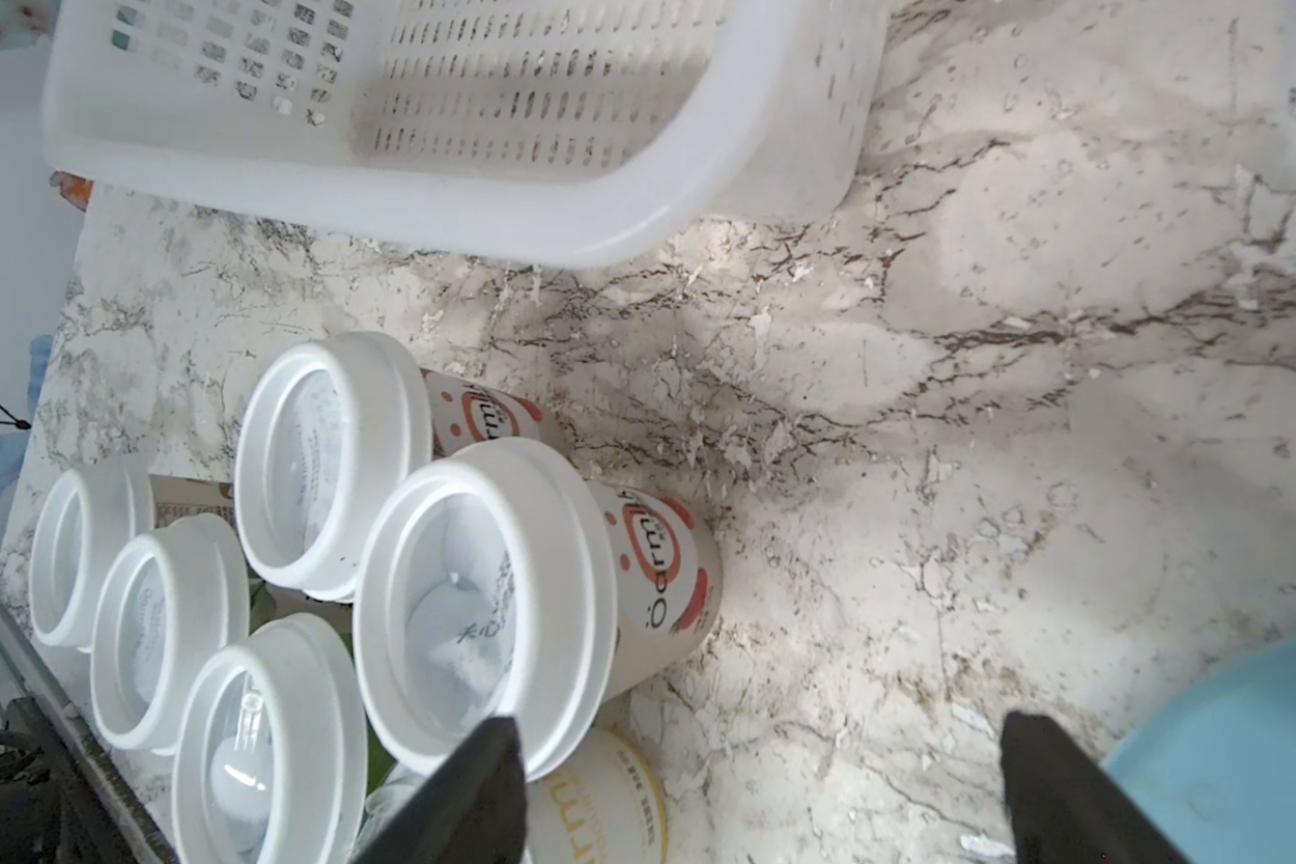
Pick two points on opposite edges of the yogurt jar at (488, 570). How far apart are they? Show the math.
Real size ≈ 6.5 cm
Edge pixels: (409, 477), (600, 701)
Size in pixels = √((600 − 409)² + (701 − 477)²) = 294 px
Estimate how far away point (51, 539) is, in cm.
28.5
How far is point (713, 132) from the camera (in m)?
0.101
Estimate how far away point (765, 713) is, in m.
0.196
